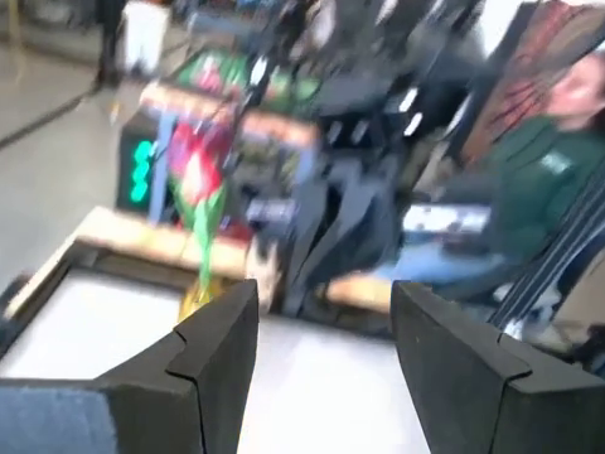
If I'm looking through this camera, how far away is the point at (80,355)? 20.8 inches
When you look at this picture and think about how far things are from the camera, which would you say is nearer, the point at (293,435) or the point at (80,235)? the point at (293,435)
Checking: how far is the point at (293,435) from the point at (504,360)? 20.5 inches
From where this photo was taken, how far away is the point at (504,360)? 2.6 inches
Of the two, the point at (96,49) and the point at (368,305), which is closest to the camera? the point at (368,305)
